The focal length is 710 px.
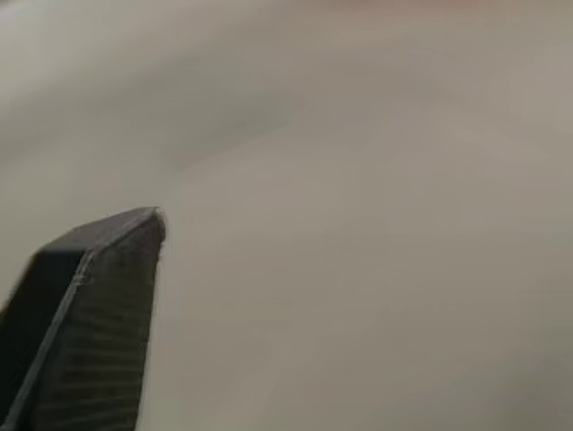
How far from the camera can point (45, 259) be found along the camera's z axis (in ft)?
0.246

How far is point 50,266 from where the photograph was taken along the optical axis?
0.074 m

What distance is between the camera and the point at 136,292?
0.293ft

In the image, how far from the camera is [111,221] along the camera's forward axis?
94 millimetres

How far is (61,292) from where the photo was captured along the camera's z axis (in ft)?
0.230

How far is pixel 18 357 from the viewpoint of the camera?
0.063 m

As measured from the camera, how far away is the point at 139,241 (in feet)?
0.302

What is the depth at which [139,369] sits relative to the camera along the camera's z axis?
0.088 metres

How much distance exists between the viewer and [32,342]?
0.065 metres
